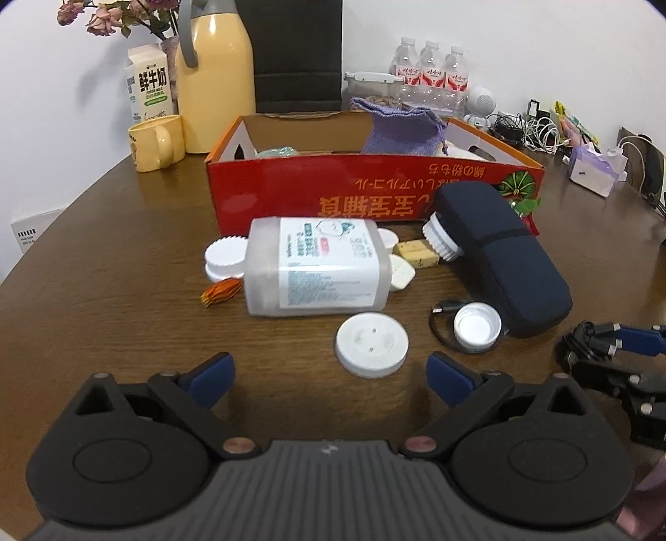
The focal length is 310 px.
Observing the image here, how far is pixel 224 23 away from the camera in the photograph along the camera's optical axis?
351 mm

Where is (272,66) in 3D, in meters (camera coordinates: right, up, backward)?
(-0.118, 0.422, -0.507)

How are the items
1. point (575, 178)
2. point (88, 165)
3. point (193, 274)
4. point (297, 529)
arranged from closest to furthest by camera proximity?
1. point (297, 529)
2. point (193, 274)
3. point (575, 178)
4. point (88, 165)

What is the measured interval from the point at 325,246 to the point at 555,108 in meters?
0.947

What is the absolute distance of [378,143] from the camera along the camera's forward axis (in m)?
0.337

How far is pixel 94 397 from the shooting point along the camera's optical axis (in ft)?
0.230

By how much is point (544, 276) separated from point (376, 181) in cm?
15.1

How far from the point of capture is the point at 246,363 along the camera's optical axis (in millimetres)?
166

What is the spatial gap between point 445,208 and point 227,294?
17.2 centimetres

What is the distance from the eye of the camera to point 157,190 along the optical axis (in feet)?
1.179

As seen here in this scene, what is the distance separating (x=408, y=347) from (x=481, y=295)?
0.078 metres

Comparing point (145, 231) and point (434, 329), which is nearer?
point (434, 329)

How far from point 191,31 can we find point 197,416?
541mm

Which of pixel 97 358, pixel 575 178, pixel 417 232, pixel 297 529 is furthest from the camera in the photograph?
pixel 575 178

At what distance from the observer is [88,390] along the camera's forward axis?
0.069 meters

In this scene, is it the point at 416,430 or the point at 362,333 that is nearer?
the point at 416,430

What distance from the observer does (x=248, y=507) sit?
4.1cm

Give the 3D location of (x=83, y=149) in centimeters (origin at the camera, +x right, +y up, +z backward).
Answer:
(-71.2, 37.0, -61.9)

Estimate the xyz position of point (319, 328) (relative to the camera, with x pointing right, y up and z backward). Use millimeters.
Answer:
(-7, -30, -186)

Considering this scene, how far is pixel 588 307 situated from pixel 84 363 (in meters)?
0.390

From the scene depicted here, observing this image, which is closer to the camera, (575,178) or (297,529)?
(297,529)

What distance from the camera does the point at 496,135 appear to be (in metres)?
0.668

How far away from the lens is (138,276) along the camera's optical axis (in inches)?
8.74
